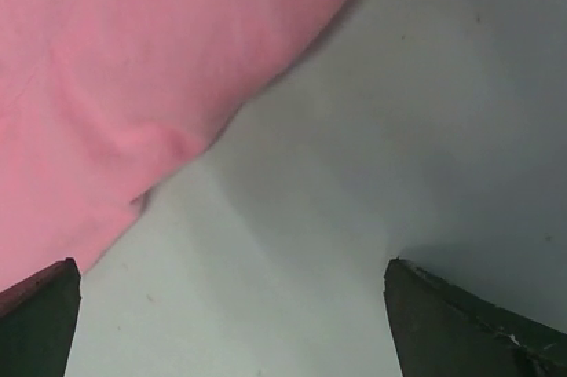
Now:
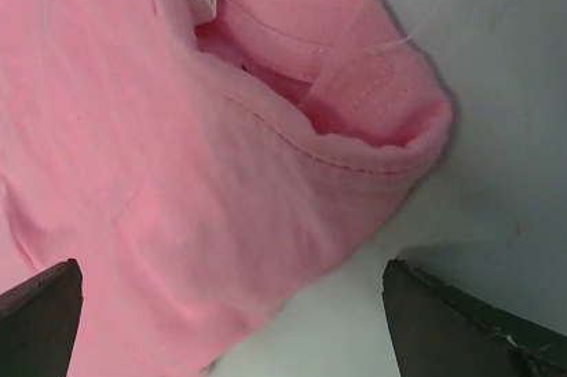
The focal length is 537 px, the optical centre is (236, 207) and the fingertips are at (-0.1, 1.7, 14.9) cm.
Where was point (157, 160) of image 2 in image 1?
out of view
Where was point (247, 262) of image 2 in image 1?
[190, 74]
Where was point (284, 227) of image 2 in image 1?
[232, 23]
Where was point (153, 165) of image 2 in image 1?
out of view
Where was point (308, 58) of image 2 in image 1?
out of view
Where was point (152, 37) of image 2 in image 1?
out of view
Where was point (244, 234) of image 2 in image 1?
[188, 41]
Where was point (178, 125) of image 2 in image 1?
out of view
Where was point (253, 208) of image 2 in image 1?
[199, 6]
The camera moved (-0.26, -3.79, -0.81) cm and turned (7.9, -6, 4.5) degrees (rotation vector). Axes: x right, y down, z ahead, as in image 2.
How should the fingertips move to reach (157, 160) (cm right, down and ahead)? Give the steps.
Match in image 1: out of view, so can't triangulate
Estimated depth ≈ 21.1 cm
Right of the camera = (x - centre x) · depth / focal length = (157 - 236) · 21.1 / 537 = -3.1 cm
Down from the camera = (y - centre y) · depth / focal length = (160 - 207) · 21.1 / 537 = -1.8 cm
From the fingertips = (right, down, depth) - fingertips = (-3.1, -1.8, 21.1) - (-0.1, 1.7, 14.9) = (-3.0, -3.5, 6.2) cm
Would the fingertips close on that exact spot? no
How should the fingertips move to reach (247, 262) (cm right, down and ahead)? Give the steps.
Match in image 1: (190, 74)
Lens distortion: small
Without the rotation = (190, 74) rotated by (-7.9, 6, -4.5) degrees = (240, 153)
Disparity in y = 153 - 262 = -109 px
Pixels from centre = 153 - 207 = -54 px
Depth = (focal length · move down - pixels from centre · move ahead) / disparity = (537 · (-3.79) - (-54) · (-0.81)) / (-109) = (-2035.23 - 43.74) / (-109) = -2078.97 / (-109) = 19.1 cm
Right of the camera = (x - centre x) · depth / focal length = (247 - 236) · 19.1 / 537 = 0.4 cm
Down from the camera = (y - centre y) · depth / focal length = (262 - 207) · 19.1 / 537 = 2.0 cm
From the fingertips = (right, down, depth) - fingertips = (0.4, 2.0, 19.1) - (-0.1, 1.7, 14.9) = (0.5, 0.3, 4.2) cm
Would the fingertips close on that exact spot? no
